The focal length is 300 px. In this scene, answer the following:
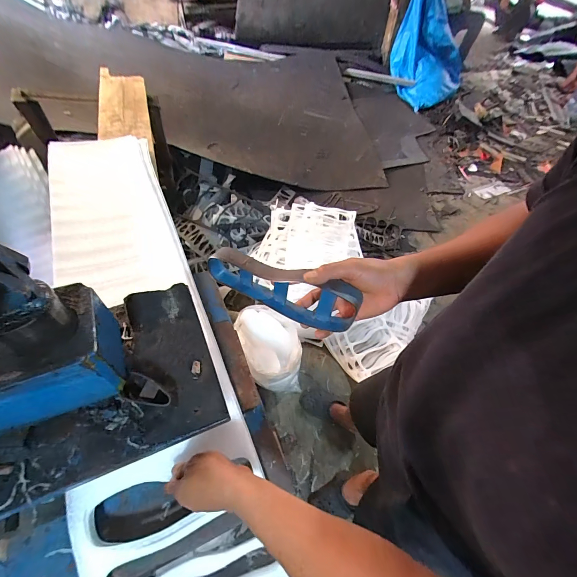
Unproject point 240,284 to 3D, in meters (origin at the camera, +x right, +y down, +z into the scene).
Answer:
(-0.073, -0.006, 0.457)

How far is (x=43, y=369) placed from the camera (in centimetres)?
29.1

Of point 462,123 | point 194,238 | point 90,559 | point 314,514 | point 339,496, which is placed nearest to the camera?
point 314,514

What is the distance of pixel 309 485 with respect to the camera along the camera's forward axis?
1125mm

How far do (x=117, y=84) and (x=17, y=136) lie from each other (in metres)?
0.515

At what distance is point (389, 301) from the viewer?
1.306ft

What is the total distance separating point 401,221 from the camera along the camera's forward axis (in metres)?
1.857

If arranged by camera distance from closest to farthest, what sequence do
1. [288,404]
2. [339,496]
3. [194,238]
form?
[339,496], [288,404], [194,238]

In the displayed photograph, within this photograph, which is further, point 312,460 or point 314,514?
point 312,460

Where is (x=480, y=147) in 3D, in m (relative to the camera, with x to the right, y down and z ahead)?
(1.446, -1.059, 2.254)

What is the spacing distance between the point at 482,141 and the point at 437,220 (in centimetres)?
96.8

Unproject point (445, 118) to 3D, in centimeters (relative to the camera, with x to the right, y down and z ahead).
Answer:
(122.3, -132.7, 232.9)

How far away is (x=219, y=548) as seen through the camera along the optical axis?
449 millimetres

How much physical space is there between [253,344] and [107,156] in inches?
30.20

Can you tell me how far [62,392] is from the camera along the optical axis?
0.331m

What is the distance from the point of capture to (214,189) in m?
1.645

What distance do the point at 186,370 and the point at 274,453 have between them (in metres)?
0.217

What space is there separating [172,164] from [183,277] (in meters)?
1.154

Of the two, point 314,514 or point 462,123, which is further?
point 462,123

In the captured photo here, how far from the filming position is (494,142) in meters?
2.294

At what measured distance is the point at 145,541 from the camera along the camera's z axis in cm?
40.7

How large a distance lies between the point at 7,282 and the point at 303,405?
119.1 centimetres

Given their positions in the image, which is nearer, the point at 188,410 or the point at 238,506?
the point at 238,506
